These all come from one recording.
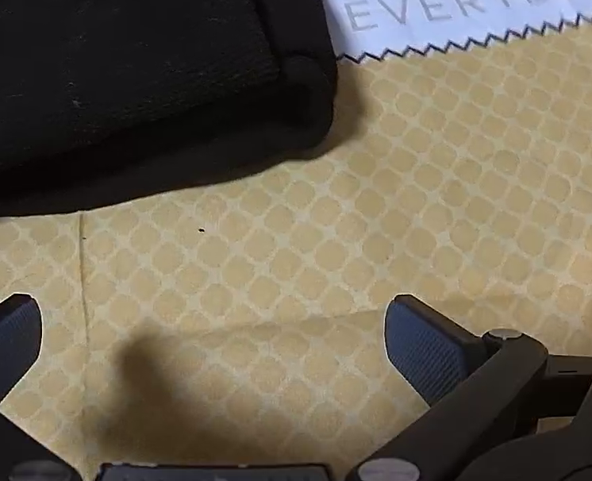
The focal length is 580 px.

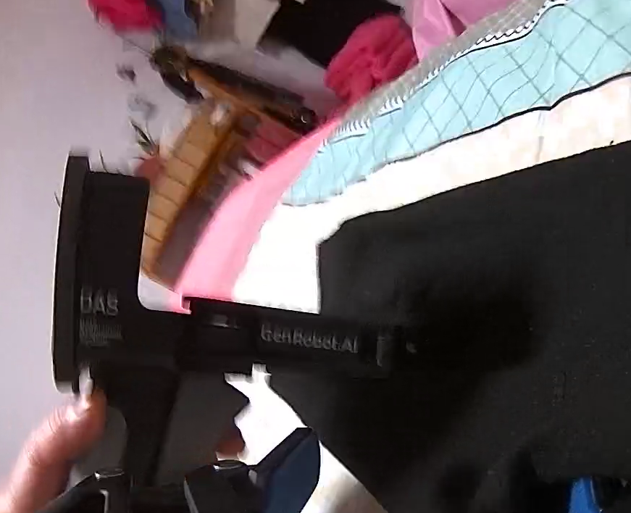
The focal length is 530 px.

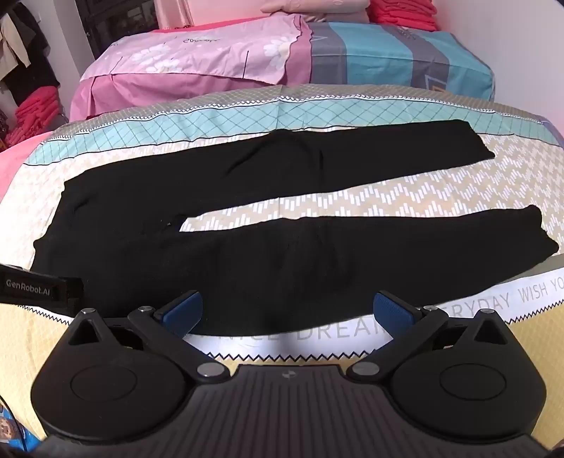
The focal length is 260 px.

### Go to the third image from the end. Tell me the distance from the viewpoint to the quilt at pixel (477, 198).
0.211 m

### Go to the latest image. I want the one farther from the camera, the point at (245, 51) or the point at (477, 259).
The point at (245, 51)

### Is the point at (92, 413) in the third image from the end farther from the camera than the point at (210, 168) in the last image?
No

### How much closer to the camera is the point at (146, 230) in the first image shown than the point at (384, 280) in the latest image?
0.037 m

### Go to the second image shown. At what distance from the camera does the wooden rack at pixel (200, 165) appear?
1.835 m

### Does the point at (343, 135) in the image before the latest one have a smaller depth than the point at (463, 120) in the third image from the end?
No

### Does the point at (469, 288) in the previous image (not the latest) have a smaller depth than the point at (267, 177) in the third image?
Yes

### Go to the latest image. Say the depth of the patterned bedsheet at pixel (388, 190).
0.308 m

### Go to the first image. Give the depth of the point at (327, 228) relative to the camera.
0.207 m

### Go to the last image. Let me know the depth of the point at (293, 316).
0.240 m

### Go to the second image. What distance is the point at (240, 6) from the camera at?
1.898 m

